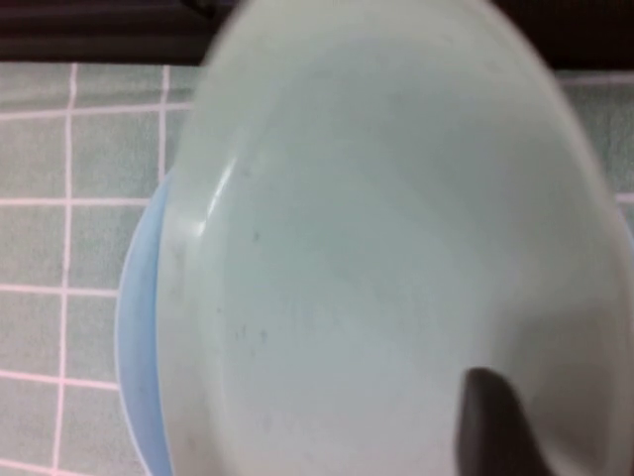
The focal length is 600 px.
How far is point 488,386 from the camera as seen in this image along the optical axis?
0.104 metres

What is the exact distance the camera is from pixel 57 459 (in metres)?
0.294

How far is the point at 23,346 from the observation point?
0.999 ft

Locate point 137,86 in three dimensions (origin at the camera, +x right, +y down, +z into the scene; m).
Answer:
(-0.082, -0.076, 0.288)

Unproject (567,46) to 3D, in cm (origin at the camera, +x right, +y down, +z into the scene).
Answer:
(9.4, -7.2, 21.9)

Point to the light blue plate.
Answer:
[139,326]

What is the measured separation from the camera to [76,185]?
0.297 meters

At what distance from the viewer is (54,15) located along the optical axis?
11.10 inches

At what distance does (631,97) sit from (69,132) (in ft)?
0.819

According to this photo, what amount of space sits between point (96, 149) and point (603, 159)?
22.5 cm

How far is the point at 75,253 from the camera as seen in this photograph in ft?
0.971

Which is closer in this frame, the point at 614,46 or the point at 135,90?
the point at 614,46

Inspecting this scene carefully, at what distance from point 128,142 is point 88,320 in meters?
0.088

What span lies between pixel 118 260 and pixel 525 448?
0.779 ft

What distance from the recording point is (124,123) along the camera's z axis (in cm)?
28.9

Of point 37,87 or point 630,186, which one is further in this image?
point 37,87

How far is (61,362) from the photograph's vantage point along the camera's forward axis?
0.971 ft

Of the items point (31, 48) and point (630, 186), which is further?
point (31, 48)
